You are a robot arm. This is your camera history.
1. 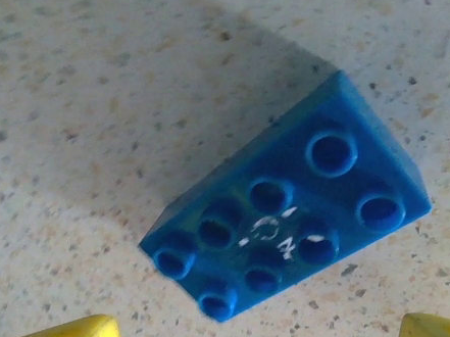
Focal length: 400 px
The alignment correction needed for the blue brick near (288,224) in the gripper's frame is 0.2 inches right and 1.0 inches up.
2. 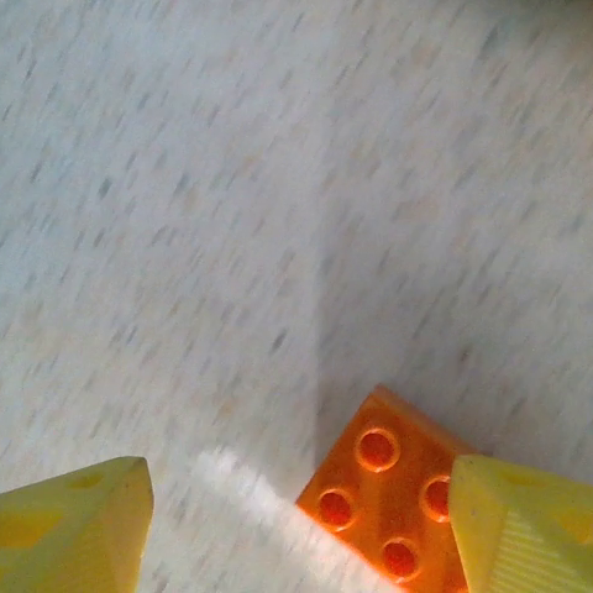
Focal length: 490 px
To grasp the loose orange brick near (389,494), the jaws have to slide right.
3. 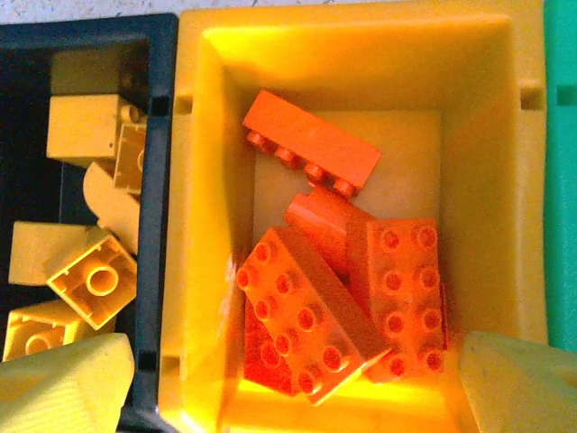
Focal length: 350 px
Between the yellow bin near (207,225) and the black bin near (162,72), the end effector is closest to the yellow bin.
